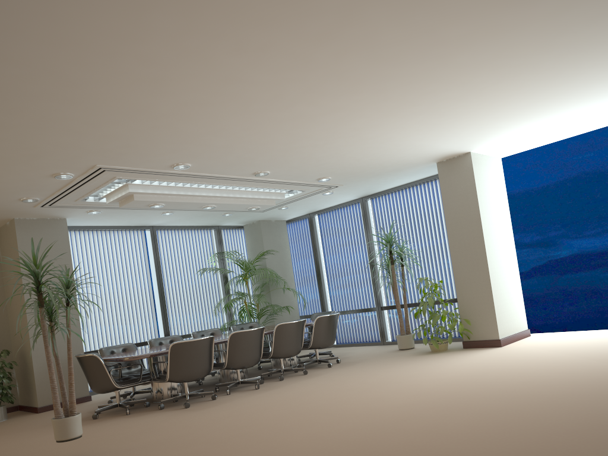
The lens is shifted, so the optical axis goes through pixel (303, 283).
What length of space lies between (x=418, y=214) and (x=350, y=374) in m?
3.96

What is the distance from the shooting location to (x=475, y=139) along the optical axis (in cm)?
742

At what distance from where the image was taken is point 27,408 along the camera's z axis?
834cm

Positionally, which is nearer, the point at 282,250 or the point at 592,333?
the point at 592,333

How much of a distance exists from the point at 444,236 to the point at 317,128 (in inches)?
178

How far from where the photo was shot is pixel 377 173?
865 centimetres

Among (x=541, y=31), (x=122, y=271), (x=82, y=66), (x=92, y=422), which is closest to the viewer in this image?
(x=82, y=66)

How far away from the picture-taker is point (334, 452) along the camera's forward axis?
12.7 feet

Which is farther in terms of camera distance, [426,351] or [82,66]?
[426,351]

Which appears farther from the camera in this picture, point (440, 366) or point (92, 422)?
point (440, 366)

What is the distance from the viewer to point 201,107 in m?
4.83

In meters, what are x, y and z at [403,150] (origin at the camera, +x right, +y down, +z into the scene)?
(1.41, -1.89, 7.44)

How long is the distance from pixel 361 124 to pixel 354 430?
3.46 meters

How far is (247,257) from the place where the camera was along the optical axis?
12.3 metres

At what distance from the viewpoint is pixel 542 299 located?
31714 millimetres

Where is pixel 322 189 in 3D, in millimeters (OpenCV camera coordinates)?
(331, -1665, 9276)

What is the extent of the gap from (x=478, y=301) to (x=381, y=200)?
322 centimetres

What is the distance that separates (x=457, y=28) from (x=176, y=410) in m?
5.17

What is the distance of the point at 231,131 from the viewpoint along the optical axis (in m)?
5.61

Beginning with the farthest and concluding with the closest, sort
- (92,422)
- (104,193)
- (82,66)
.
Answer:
(104,193) > (92,422) > (82,66)

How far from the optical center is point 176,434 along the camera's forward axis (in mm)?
5199

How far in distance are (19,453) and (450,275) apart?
7276 mm

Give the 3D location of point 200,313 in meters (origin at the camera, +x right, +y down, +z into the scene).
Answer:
(-2.21, 0.64, 11.17)
